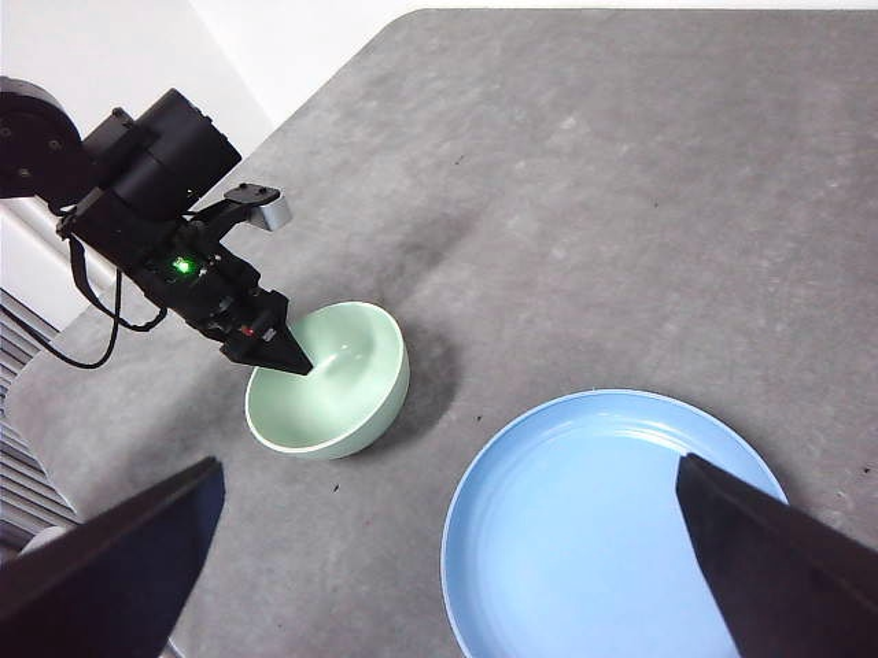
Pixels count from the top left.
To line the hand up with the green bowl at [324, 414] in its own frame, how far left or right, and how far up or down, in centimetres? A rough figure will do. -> left: 11 cm / down: 19 cm
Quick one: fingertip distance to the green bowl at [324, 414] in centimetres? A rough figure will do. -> 41 cm
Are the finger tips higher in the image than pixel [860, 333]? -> no
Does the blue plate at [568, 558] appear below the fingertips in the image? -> yes
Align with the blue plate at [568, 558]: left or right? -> right
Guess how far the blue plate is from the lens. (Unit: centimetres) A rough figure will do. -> 38 cm
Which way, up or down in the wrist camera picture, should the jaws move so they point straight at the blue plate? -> down
